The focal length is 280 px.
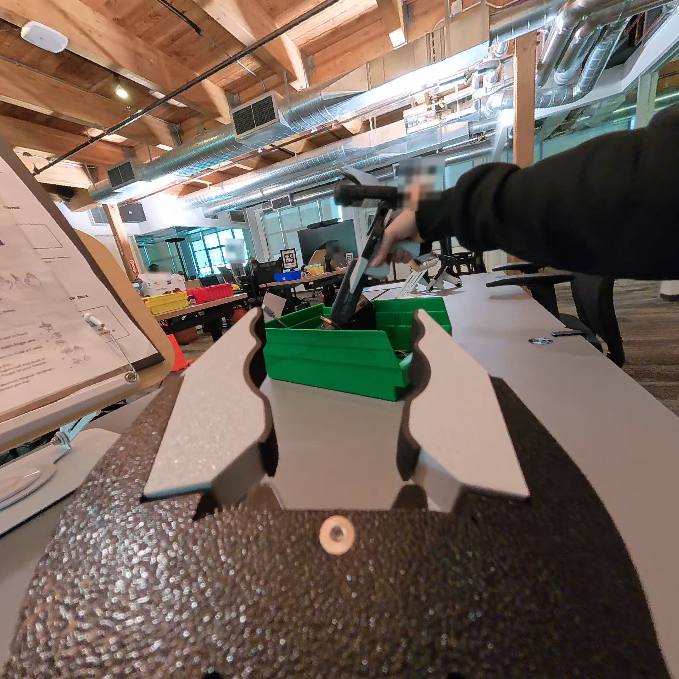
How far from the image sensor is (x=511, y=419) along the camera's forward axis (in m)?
0.076

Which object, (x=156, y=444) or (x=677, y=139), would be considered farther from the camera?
(x=677, y=139)

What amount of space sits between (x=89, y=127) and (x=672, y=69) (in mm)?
7948

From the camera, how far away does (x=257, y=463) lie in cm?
6.9

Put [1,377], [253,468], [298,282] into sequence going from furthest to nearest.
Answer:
[298,282]
[1,377]
[253,468]

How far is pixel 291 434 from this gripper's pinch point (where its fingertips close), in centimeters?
24.0

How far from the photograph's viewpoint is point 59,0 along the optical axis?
2.388 m

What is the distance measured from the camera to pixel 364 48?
11.155 ft

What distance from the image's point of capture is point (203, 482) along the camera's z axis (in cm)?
6.2

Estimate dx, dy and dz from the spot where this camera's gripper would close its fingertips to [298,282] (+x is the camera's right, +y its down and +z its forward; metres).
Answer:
(-0.483, -0.665, 3.215)

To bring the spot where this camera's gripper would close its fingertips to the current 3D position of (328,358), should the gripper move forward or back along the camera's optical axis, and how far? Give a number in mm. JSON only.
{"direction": "forward", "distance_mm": 266}

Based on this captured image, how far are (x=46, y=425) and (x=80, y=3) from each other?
430.6 cm

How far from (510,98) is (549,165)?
197.37 inches

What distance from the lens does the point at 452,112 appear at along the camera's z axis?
15.018 ft

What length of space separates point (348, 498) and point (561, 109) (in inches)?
224.46

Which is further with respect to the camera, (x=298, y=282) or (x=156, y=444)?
(x=298, y=282)

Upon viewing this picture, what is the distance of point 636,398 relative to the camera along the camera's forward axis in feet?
1.003

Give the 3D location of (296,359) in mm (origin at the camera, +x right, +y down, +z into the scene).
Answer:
(-71, 33, 465)

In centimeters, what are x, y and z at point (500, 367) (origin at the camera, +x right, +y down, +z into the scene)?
(24.4, 4.2, 43.1)

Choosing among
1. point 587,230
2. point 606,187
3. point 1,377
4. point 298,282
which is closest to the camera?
point 1,377

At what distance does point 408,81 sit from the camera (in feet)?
9.992

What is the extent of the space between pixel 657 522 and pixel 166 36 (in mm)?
4819

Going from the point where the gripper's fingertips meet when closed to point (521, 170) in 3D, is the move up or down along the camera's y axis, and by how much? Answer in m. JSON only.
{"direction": "up", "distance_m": 0.203}

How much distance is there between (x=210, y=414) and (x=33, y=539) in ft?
1.090

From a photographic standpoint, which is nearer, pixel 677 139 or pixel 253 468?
pixel 253 468

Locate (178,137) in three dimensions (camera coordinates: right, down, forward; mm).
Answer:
(-2678, -3352, 4725)

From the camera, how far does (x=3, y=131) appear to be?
375.2 centimetres
